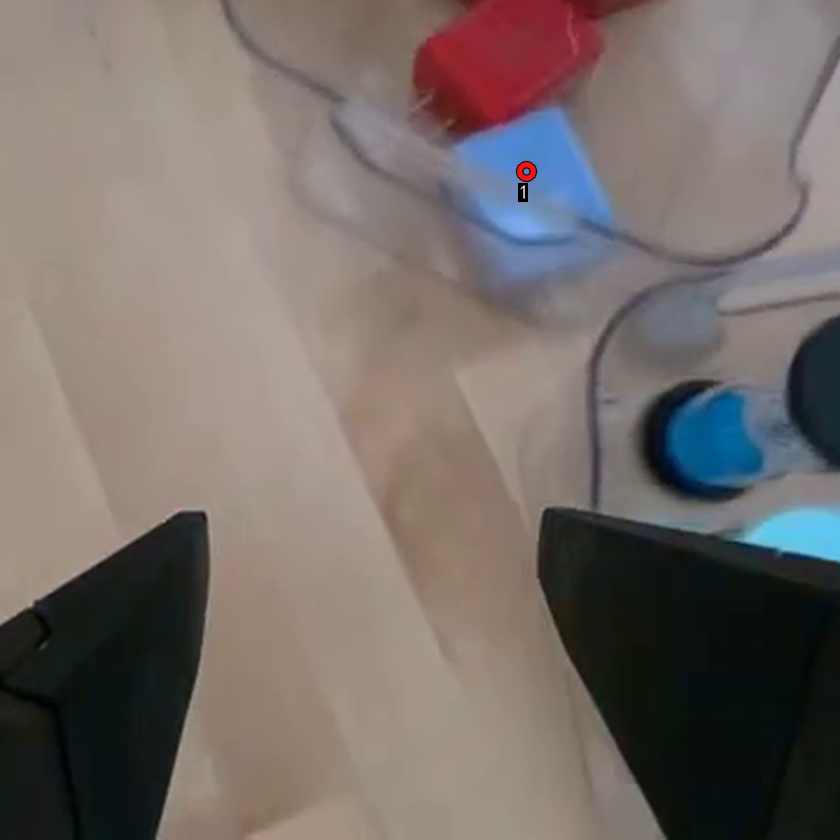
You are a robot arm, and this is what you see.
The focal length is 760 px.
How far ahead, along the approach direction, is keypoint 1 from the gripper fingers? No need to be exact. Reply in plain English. I'd say 193mm.
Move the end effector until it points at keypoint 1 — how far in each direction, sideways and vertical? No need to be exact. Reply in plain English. Go 67mm to the right and 43mm up.
